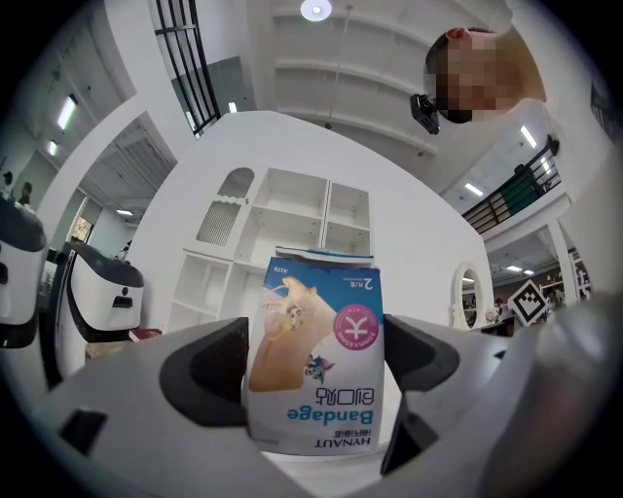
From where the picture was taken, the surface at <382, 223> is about 1143mm away.
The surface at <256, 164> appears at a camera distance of 852mm.
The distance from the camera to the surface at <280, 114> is 1766mm.
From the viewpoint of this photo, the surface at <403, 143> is 3837mm away.
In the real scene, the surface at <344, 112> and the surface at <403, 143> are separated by 2184mm, point to point.
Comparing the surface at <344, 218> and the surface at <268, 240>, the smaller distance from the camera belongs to the surface at <268, 240>.
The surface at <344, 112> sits 3532mm from the camera.
